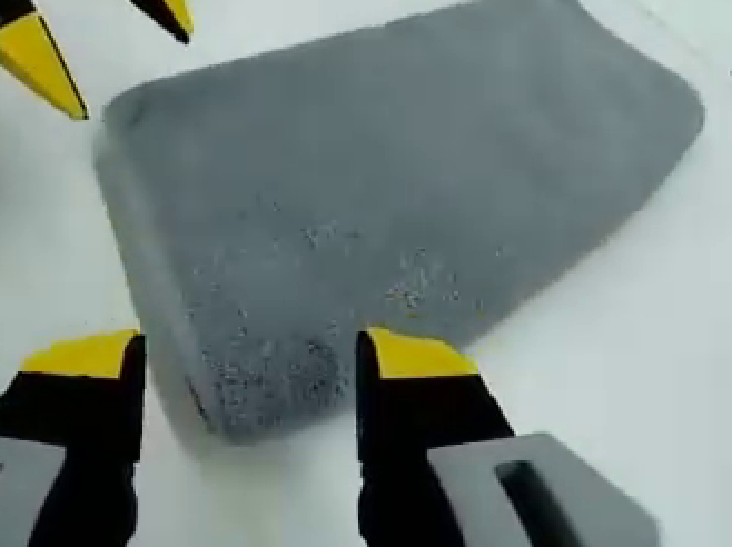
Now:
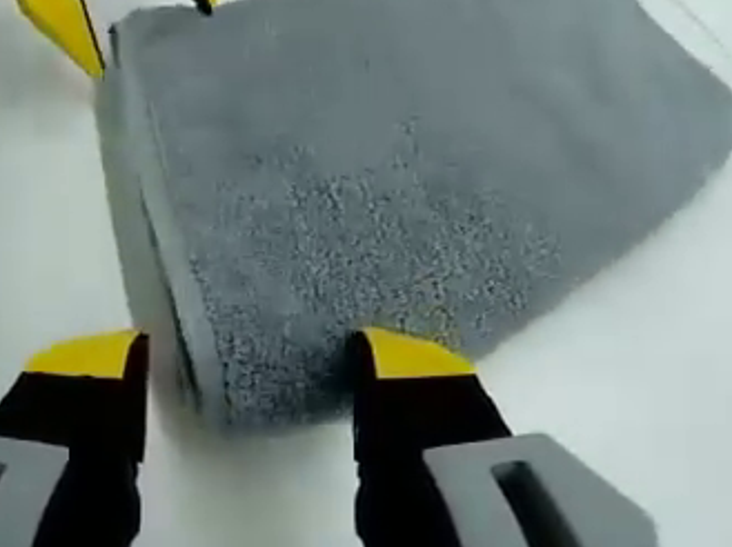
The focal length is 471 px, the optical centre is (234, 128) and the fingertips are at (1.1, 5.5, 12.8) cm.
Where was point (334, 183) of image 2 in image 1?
[309, 226]
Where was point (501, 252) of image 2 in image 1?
[464, 265]
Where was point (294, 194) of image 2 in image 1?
[274, 238]
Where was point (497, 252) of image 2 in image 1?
[459, 265]
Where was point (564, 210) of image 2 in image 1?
[519, 225]
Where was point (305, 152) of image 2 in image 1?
[282, 204]
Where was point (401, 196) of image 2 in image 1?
[369, 228]
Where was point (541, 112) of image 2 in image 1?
[494, 140]
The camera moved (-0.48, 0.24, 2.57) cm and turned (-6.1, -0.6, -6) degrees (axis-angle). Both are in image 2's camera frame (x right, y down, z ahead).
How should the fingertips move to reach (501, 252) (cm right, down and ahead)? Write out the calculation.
In image 1: (464, 265)
Lens distortion: too large to triangulate
Depth ≈ 13.7 cm
Right of the camera ≈ 9.0 cm
Down from the camera ≈ 4.2 cm
From the fingertips = (right, down, depth) − fingertips = (9.0, 4.2, 13.7) − (1.1, 5.5, 12.8) = (7.9, -1.3, 0.9) cm
Between the fingers? no
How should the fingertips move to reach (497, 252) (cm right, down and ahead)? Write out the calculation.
In image 1: (459, 265)
Lens distortion: too large to triangulate
Depth ≈ 13.8 cm
Right of the camera ≈ 8.9 cm
Down from the camera ≈ 4.2 cm
From the fingertips = (right, down, depth) − fingertips = (8.9, 4.2, 13.8) − (1.1, 5.5, 12.8) = (7.8, -1.3, 1.0) cm
Between the fingers? no
